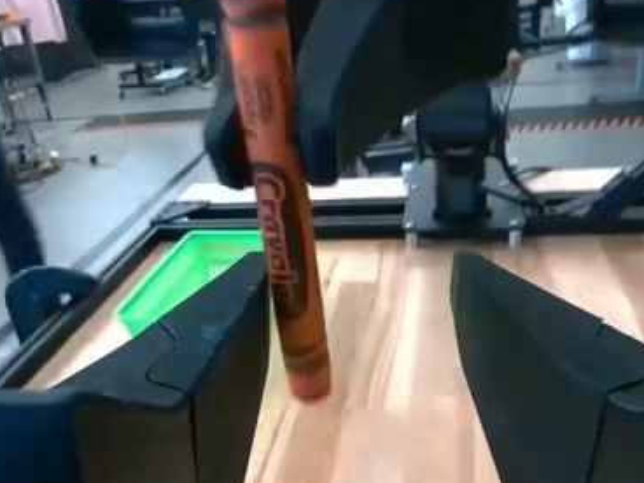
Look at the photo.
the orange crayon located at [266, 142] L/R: left
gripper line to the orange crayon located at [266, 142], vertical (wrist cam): up: 3.3 cm
